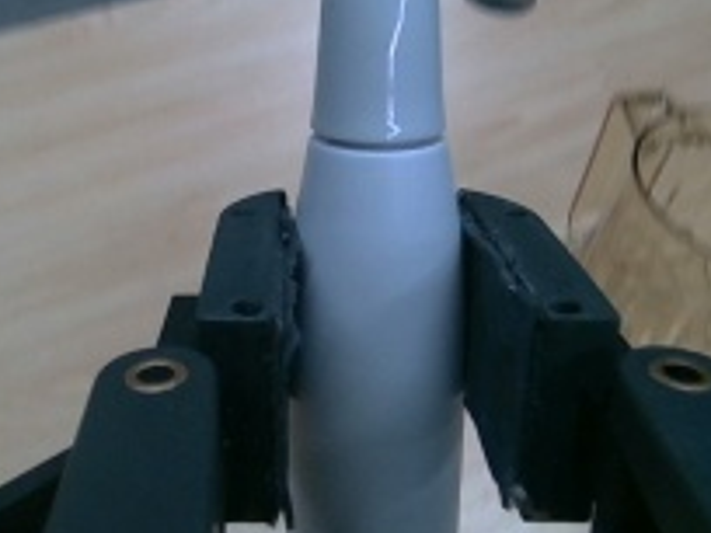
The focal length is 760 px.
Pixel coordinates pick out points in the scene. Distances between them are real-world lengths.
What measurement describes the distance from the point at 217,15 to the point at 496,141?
0.18 metres

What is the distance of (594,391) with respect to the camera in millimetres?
78

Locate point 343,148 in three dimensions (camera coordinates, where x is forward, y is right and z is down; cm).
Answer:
(9.0, -0.2, -1.4)

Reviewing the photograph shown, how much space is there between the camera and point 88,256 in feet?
1.08

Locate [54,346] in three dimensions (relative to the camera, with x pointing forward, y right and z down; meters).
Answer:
(0.302, -0.124, 0.033)

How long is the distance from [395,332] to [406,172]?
1.9cm

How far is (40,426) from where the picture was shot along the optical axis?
28.2 cm

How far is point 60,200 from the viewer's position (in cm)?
34.6

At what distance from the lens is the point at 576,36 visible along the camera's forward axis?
0.46 meters

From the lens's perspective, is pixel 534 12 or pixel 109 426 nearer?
pixel 109 426

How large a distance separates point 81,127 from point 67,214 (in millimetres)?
59

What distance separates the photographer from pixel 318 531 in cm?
10.0

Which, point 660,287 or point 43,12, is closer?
point 660,287

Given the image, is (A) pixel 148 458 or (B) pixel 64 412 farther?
(B) pixel 64 412

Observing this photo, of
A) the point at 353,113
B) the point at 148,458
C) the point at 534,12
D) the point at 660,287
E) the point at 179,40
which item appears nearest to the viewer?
the point at 148,458

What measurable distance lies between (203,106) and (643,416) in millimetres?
357

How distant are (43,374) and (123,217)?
0.08m

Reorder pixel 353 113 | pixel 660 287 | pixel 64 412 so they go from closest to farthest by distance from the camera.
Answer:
pixel 353 113, pixel 660 287, pixel 64 412

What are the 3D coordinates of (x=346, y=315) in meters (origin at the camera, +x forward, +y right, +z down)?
(0.091, -0.001, 0.006)

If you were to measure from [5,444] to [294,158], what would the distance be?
18.7cm

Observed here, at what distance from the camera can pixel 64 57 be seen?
1.327 feet

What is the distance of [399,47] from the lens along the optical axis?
89 mm

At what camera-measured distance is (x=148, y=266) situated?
1.085 feet
